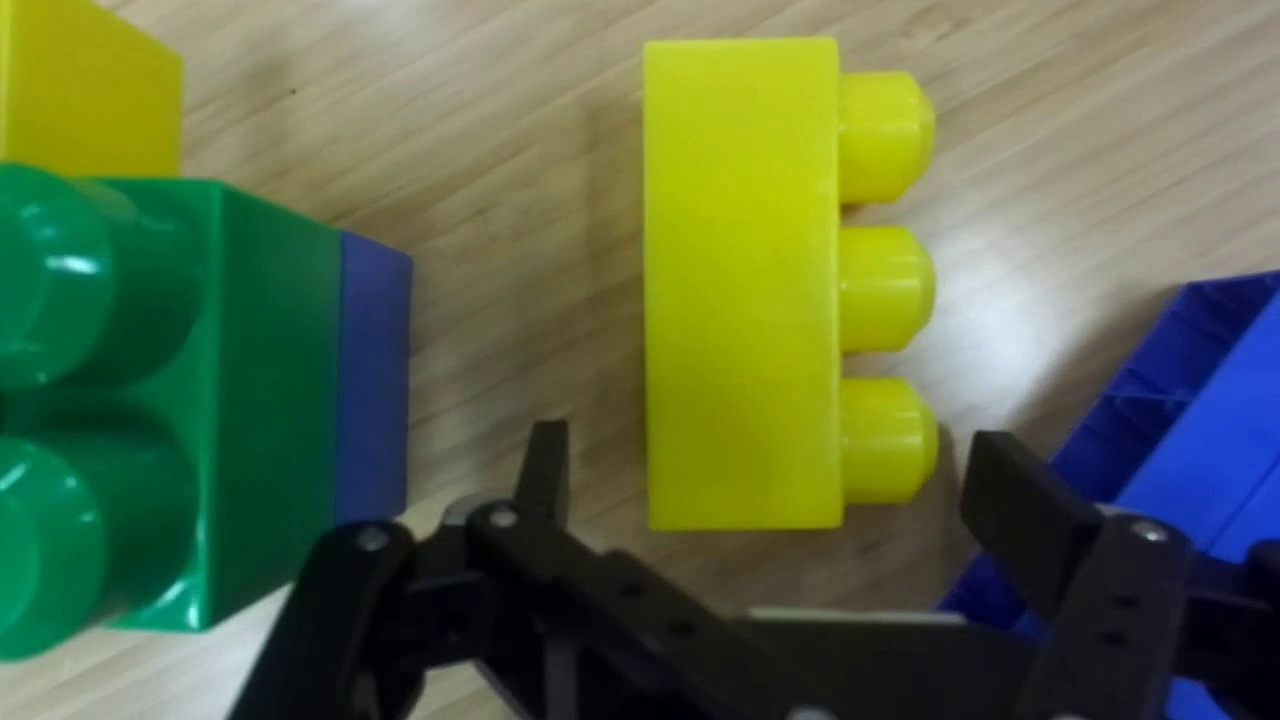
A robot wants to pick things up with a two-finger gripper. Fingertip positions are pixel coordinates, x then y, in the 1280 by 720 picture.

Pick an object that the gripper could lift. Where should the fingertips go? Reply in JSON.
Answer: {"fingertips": [[596, 299], [958, 294]]}

